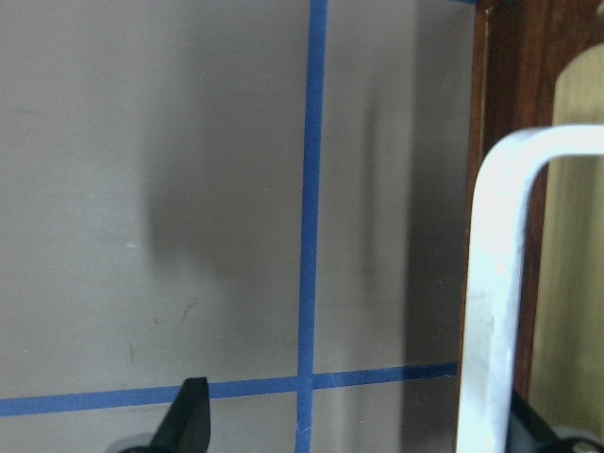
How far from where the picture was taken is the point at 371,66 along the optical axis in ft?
0.84

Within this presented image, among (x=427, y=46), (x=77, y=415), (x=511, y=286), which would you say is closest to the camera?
(x=511, y=286)

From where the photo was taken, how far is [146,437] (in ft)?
0.83

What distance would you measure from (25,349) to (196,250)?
10.2cm

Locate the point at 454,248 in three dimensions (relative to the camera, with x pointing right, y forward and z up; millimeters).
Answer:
(99, 288, -13)

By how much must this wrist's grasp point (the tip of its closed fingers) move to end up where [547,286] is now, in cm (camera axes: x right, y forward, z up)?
(8.3, 1.1, 3.5)

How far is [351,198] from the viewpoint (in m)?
0.27

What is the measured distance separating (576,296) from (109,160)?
0.729 feet

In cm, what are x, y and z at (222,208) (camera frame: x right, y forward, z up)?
(-4.6, 24.6, 1.1)

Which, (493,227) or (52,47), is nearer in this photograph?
(493,227)

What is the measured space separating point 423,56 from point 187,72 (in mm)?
139

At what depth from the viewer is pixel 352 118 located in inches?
10.16

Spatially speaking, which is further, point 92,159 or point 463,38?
point 463,38

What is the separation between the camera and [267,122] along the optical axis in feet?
0.81

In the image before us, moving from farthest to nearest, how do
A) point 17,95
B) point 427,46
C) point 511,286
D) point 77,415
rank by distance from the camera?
point 427,46 → point 77,415 → point 17,95 → point 511,286

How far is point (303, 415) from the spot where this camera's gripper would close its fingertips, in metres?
0.13

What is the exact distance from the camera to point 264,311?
261mm

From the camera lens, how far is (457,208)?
284 millimetres

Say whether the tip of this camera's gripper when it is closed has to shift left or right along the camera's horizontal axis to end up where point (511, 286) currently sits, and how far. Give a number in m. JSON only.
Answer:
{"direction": "right", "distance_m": 0.049}

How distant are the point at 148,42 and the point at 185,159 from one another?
0.201ft

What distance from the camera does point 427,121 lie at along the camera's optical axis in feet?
0.89

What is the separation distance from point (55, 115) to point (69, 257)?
73mm

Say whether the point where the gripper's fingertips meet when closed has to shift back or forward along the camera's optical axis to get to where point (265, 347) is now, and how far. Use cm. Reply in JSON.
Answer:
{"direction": "forward", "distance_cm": 10.4}

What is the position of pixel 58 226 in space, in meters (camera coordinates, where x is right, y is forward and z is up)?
(-0.127, 0.227, 0.001)

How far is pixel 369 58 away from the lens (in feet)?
0.84

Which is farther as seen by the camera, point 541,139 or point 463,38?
point 463,38

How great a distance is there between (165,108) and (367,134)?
0.379 feet
